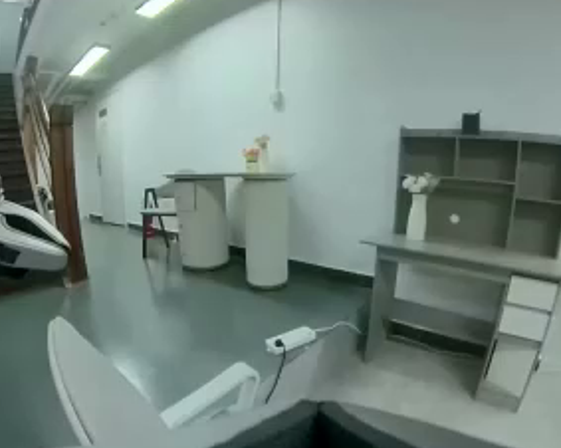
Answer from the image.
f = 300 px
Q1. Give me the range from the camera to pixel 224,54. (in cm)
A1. 269 centimetres

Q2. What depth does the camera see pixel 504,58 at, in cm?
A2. 129 centimetres

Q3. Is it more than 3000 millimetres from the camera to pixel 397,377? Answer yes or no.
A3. no

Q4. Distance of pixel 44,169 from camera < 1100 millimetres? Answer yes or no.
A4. no

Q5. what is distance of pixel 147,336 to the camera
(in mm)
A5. 1395 millimetres

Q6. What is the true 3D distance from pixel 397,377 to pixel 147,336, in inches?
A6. 53 inches

